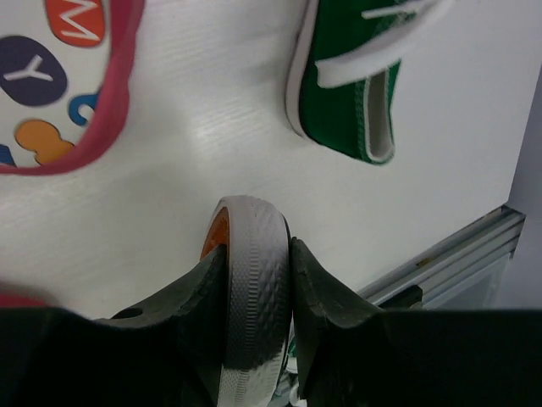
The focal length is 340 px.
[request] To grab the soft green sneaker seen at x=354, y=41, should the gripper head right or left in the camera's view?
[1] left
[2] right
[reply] 2
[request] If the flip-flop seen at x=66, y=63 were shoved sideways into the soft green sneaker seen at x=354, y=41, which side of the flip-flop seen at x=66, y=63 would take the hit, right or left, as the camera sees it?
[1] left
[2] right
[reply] 2
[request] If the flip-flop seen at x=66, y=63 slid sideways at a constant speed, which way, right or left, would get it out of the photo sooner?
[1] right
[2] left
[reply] 2
